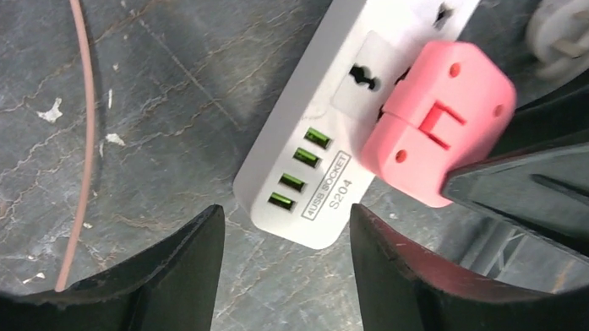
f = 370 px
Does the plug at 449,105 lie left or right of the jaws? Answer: Right.
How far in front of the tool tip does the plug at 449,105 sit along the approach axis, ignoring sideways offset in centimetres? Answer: About 3.2 centimetres.
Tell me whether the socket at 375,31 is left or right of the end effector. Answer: Right.
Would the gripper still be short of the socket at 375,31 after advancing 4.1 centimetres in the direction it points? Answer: Yes.
